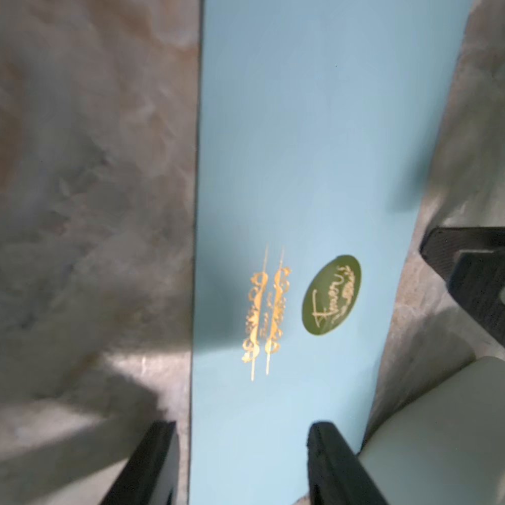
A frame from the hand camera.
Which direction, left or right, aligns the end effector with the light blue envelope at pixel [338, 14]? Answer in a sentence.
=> In the photo, the light blue envelope at pixel [338, 14] is found to the right of the gripper.
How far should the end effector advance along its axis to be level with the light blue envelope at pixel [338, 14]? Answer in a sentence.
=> The approach depth from the fingertips to the light blue envelope at pixel [338, 14] is about 1.7 in.
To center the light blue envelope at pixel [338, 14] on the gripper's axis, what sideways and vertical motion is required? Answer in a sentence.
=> To center the light blue envelope at pixel [338, 14] on the tool axis, the gripper moves 1.0 in right and 3.8 in up.
